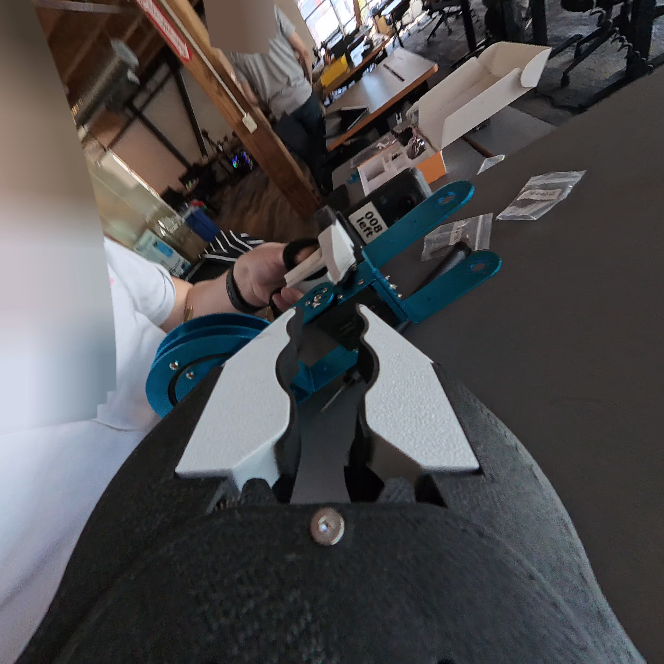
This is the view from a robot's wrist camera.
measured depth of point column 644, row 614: 4.1 in
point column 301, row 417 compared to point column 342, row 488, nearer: point column 342, row 488
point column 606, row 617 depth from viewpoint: 1.7 in
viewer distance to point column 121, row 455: 9.0 in
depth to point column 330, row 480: 8.0 in
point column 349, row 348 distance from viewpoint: 7.9 in
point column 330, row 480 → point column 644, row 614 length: 6.1 in
